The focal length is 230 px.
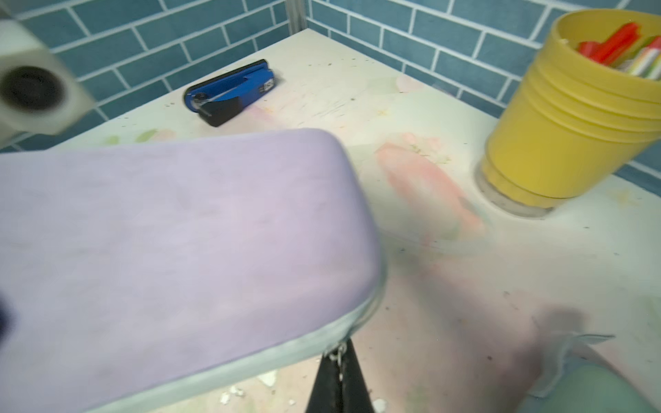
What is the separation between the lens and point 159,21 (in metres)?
0.42

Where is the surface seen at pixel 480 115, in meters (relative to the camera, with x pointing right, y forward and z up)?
(0.246, 0.389, 0.154)

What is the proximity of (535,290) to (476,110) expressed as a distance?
287 mm

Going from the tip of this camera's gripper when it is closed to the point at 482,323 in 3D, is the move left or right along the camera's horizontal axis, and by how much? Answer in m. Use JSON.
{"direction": "right", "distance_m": 0.145}

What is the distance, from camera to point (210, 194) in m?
0.09

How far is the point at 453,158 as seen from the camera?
0.34 m

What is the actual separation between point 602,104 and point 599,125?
1.5 cm

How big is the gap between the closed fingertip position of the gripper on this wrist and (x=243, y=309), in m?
0.05

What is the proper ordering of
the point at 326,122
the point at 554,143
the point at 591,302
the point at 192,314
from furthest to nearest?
the point at 326,122
the point at 591,302
the point at 554,143
the point at 192,314

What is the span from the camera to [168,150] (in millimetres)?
97

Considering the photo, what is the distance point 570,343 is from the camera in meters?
0.21

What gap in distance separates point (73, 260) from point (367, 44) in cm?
58.4

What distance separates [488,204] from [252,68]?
0.43 m

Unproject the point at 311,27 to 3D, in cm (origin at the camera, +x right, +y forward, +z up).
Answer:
(-5.7, 58.8, 44.1)

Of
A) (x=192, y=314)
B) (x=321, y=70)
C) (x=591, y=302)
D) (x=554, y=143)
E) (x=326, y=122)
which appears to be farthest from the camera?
(x=321, y=70)

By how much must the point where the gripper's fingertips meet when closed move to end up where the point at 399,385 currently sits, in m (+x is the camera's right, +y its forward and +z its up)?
(0.057, 0.107, -0.089)

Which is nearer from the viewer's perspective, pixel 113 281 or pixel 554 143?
pixel 113 281

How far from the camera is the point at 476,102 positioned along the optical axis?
41.7cm

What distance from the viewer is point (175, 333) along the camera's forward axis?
63mm

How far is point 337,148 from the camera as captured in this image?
0.361 feet

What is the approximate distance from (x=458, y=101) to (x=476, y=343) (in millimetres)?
367

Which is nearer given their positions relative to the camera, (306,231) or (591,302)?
(306,231)

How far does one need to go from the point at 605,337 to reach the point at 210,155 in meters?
0.35

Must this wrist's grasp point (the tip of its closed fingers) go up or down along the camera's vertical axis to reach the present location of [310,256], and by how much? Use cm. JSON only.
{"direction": "up", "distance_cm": 3.8}

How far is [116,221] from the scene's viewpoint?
0.08m

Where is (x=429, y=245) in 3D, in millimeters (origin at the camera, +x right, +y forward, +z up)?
(112, 270, -34)

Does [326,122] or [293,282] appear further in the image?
[326,122]
